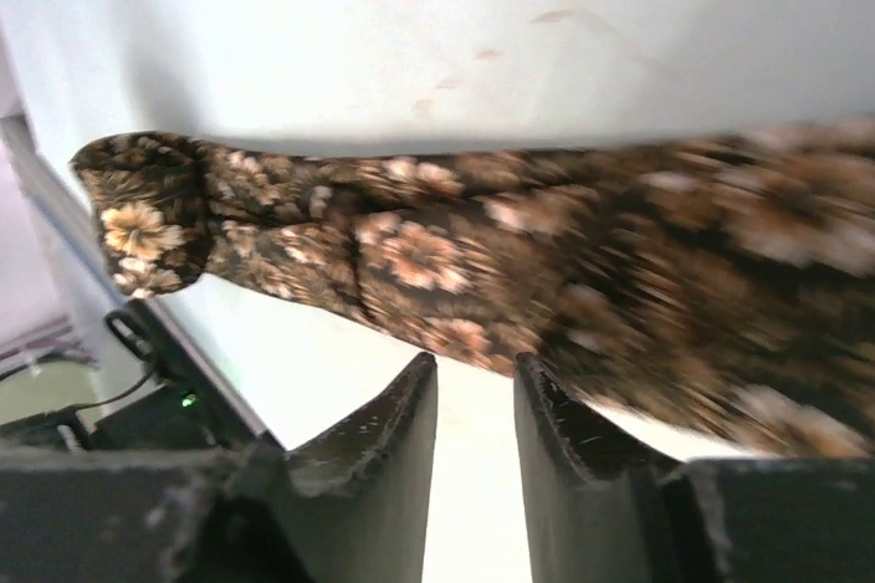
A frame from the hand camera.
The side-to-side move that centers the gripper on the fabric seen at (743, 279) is 2.0 inches to the right.
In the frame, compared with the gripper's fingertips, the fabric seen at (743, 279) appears higher.
